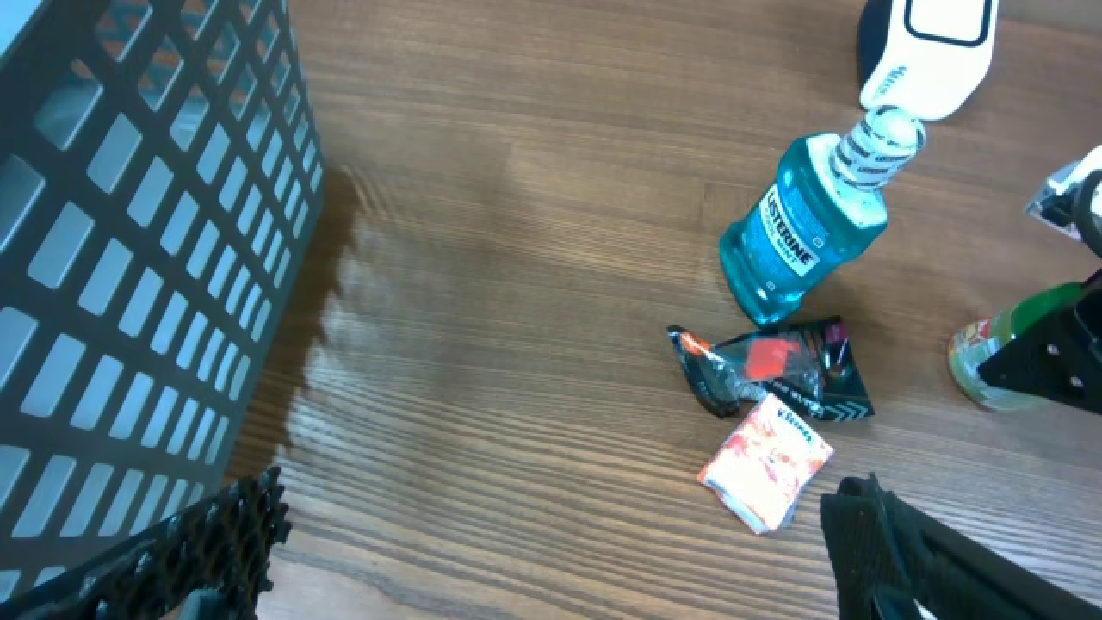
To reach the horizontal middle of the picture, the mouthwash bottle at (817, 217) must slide left.
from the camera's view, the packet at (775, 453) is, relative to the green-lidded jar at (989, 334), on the left.
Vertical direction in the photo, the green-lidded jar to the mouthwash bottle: up.
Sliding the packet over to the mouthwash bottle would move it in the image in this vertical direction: up.
